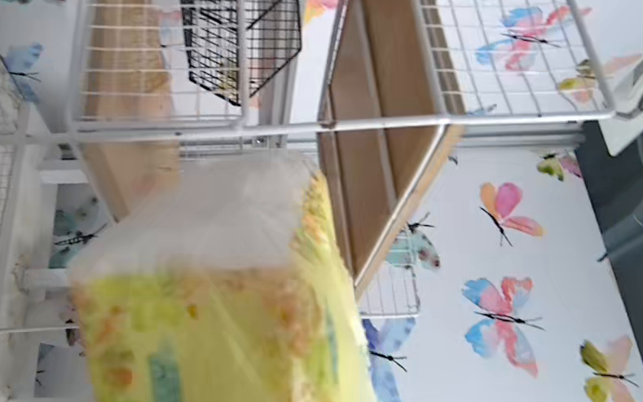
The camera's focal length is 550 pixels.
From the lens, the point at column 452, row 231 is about 98.3 centimeters away.
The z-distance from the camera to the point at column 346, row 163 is 46.3 centimeters.
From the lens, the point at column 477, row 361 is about 90.5 centimeters away.
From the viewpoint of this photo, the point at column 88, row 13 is 25.2 centimeters away.
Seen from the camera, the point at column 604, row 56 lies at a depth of 89.9 centimeters.
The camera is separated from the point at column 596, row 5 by 78.6 centimeters.
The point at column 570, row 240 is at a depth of 101.4 centimeters.
